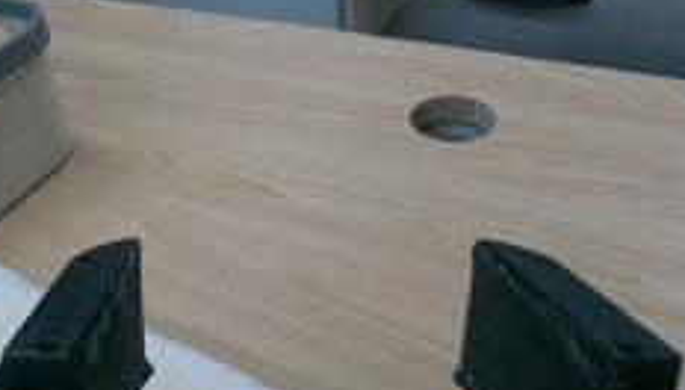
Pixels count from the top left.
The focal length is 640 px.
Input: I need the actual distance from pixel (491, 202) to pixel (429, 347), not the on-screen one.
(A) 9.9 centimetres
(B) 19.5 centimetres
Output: (A)
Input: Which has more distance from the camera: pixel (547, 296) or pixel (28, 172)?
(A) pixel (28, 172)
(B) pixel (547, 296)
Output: (A)
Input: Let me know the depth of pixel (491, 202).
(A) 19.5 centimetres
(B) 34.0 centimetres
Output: (B)
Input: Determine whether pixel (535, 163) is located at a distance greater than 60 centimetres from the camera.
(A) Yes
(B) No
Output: (B)
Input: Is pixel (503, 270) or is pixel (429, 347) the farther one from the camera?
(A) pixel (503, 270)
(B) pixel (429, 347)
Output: (B)
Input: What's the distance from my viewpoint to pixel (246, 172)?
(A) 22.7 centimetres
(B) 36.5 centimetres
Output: (B)
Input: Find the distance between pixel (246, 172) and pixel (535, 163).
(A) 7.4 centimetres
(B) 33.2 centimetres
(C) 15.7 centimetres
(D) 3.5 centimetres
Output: (C)
